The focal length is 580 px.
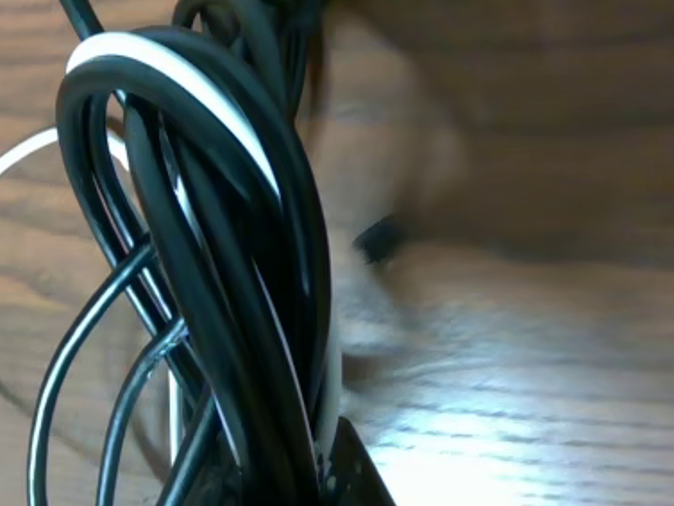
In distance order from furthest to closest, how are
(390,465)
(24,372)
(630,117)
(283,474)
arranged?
(24,372) → (390,465) → (630,117) → (283,474)

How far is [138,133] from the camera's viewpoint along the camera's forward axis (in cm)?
7.8

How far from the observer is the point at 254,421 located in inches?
2.92

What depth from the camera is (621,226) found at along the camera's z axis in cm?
12.2

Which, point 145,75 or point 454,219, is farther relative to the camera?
point 454,219

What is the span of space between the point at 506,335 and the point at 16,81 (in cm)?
14.7

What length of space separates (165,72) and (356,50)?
6.3 centimetres

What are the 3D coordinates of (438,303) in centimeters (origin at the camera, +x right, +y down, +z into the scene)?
(2.3, 1.1, 13.4)

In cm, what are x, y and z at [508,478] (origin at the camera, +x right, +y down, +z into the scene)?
(3.9, 5.1, 13.5)

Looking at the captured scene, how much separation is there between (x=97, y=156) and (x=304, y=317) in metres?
0.06

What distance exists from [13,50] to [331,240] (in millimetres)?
107

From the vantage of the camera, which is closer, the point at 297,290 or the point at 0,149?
the point at 297,290

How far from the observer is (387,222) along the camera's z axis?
135mm

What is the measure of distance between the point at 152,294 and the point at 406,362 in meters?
0.06

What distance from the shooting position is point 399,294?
13.6cm

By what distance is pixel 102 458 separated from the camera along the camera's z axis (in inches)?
5.97

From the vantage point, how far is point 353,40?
0.432ft

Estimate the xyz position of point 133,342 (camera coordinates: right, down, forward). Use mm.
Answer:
(-57, 25, 158)

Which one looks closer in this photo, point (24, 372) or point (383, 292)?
point (383, 292)

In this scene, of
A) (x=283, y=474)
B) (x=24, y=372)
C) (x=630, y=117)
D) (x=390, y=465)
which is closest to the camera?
(x=283, y=474)

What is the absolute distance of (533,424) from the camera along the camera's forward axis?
0.13 metres

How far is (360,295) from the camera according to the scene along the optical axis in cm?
13.8
